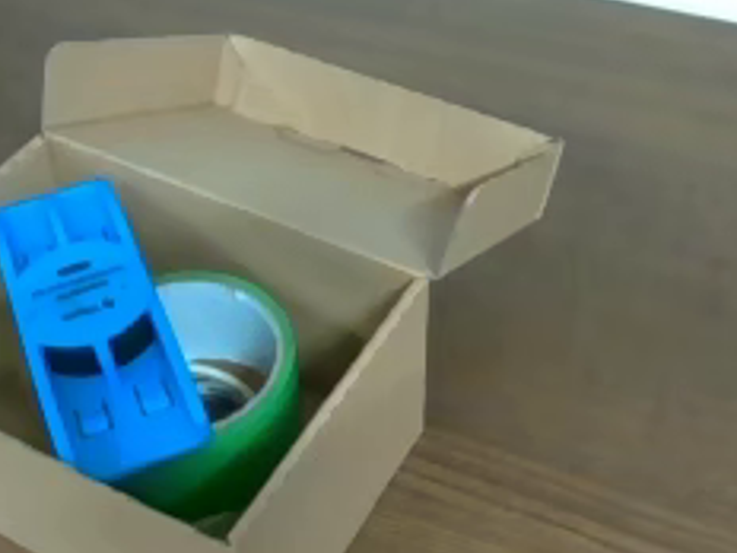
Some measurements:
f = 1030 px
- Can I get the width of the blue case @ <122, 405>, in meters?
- I'd put it at 0.05 meters.
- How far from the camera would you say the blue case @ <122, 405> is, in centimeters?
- Approximately 37 centimeters.
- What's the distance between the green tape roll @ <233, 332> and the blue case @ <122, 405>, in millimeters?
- Looks like 74 millimeters.
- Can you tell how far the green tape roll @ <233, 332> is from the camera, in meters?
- It's 0.43 meters away.
